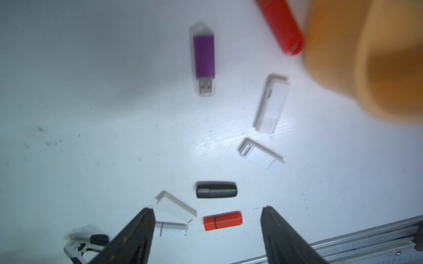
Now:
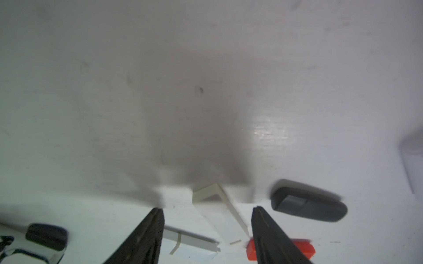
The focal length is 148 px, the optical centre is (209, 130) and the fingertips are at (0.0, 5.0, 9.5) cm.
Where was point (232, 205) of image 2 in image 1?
[179, 200]
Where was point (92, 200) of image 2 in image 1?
[114, 216]
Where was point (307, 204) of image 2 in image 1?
[210, 191]
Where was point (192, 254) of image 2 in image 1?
[172, 234]
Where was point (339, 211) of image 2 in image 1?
[233, 190]
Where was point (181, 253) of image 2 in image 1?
[165, 234]
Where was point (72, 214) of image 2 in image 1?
[107, 225]
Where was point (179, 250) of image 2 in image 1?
[163, 232]
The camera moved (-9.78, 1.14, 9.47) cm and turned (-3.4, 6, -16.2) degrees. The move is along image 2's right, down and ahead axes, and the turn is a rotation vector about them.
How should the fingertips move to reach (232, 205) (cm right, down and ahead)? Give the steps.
In image 1: (179, 200)
Lens distortion: small
With the camera's turn undone = (179, 200) rotated by (3.4, -6, 16.2) degrees = (146, 178)
Disparity in x = 146 − 232 = -86 px
Pixels from centre = 146 − 209 = -63 px
Depth = (focal length × move right − pixels from centre × move ahead) ÷ disparity = (148 × (-9.78) − (-63) × 9.47) ÷ (-86) = (-1447.44 − (-596.61)) ÷ (-86) = -850.83 ÷ (-86) = 9.9 cm
Right of the camera ≈ 1.5 cm
Down from the camera ≈ 4.7 cm
Offset = (right, down, depth) − fingertips = (1.5, 4.7, 9.9) − (0.0, 5.0, 9.5) = (1.5, -0.3, 0.4) cm
Between the fingers? maybe
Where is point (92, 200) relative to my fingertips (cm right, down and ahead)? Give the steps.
In image 1: (114, 216)
Lens distortion: small, but non-square pixels can throw off triangulation
Estimated depth ≈ 9.7 cm
Right of the camera ≈ -7.7 cm
Down from the camera ≈ 4.3 cm
Offset = (right, down, depth) − fingertips = (-7.7, 4.3, 9.7) − (0.0, 5.0, 9.5) = (-7.7, -0.7, 0.2) cm
Between the fingers? no
